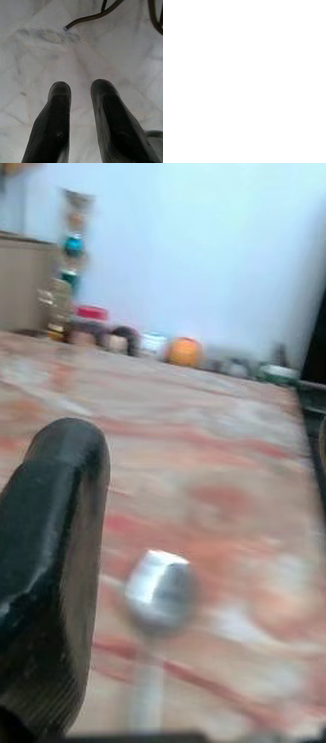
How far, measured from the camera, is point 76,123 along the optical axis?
0.651m

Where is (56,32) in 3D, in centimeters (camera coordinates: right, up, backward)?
(-14.0, 27.6, -78.0)

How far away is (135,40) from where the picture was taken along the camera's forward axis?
0.773 meters

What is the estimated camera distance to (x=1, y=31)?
0.818 m

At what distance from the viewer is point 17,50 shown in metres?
0.782

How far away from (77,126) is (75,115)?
0.047m

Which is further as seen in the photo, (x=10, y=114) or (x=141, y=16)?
(x=141, y=16)

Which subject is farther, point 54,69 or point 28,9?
point 28,9

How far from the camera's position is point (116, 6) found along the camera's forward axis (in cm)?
56.7

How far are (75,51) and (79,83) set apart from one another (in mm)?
176

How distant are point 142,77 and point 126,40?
228 millimetres

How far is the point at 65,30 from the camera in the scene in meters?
0.779

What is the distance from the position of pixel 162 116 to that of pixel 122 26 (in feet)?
1.675

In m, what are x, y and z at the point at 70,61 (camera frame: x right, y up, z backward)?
(-0.056, 0.102, -0.717)

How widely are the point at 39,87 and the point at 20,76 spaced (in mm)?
139

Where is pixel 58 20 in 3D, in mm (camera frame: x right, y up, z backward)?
(-132, 357, -802)

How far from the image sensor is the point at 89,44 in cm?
74.7

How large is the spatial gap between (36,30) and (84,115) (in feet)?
1.811

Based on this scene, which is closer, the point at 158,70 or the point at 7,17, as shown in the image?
the point at 158,70

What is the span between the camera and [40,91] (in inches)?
27.38

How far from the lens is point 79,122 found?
65.1 centimetres
